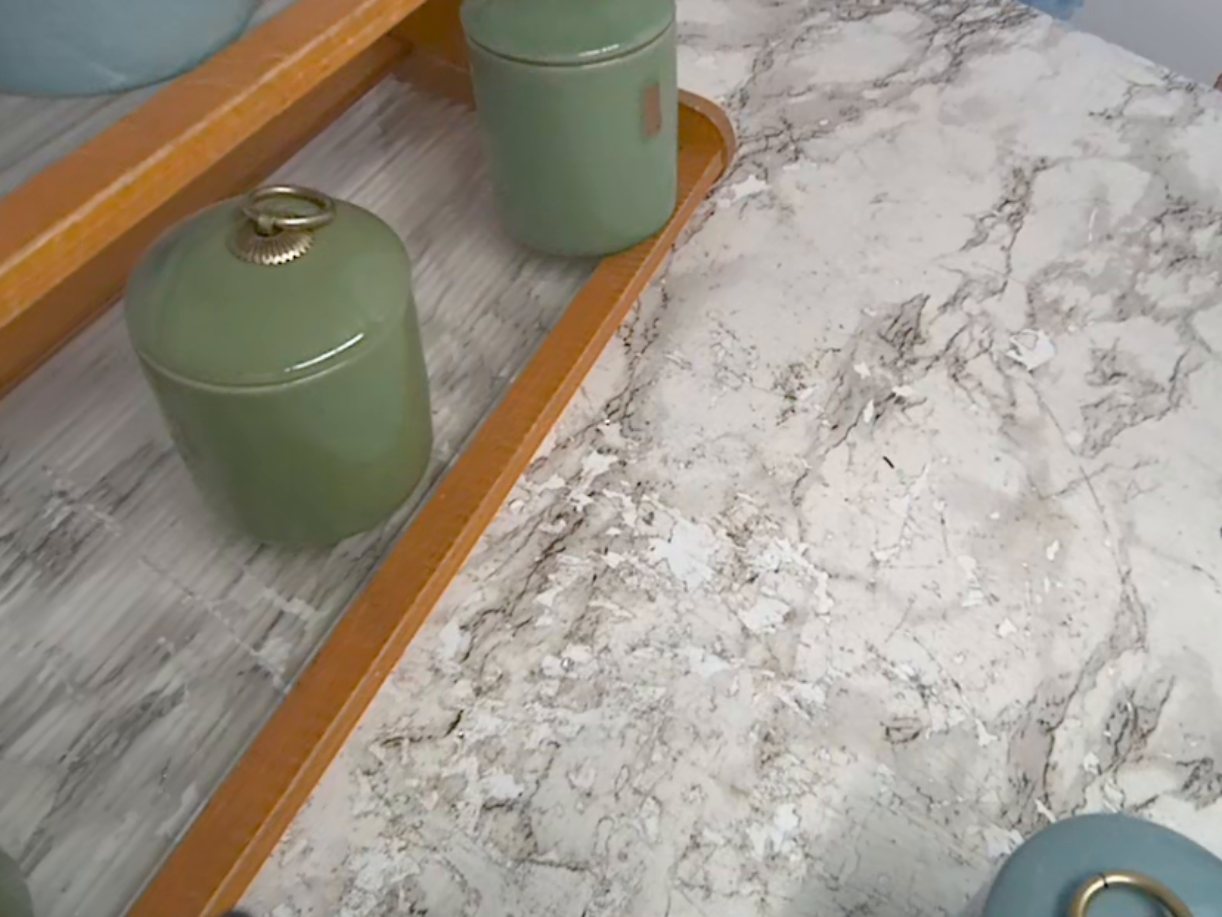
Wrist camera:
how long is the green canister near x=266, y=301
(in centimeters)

9.7 cm

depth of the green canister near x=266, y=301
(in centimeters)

26.1 cm

